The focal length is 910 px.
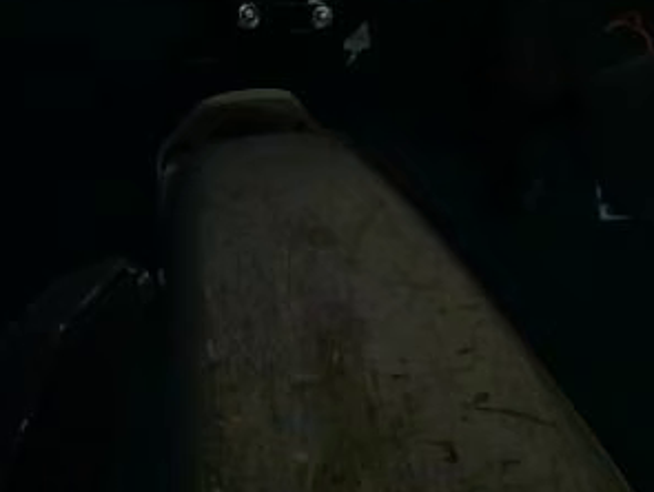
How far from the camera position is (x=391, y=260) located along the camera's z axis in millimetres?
146

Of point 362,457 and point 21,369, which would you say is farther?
point 362,457

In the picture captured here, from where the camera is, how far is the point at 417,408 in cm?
11.5

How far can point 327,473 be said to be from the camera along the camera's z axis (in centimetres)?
10.7

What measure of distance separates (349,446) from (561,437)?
26mm

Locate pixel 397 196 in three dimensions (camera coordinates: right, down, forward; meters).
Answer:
(0.014, -0.010, 0.178)

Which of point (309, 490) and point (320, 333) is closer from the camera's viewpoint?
point (309, 490)

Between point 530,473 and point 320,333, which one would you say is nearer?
point 530,473

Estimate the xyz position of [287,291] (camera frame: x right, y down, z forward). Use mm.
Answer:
(-6, 7, 139)

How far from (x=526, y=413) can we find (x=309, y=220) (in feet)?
0.187

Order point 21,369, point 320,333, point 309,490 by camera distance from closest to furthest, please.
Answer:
point 21,369, point 309,490, point 320,333

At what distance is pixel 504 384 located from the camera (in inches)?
4.72

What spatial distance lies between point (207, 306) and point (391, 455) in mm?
42

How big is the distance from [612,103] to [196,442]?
10.21 inches

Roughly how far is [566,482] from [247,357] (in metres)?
0.045

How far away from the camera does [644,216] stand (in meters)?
0.330

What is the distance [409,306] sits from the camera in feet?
0.440

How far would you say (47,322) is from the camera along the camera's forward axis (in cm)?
9.0

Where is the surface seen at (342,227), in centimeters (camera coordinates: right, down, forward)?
(0.3, -0.3, 15.7)

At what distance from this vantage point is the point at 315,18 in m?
0.345

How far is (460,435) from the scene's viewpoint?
0.111m

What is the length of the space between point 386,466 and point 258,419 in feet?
0.062

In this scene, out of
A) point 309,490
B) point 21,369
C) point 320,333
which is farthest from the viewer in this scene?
point 320,333
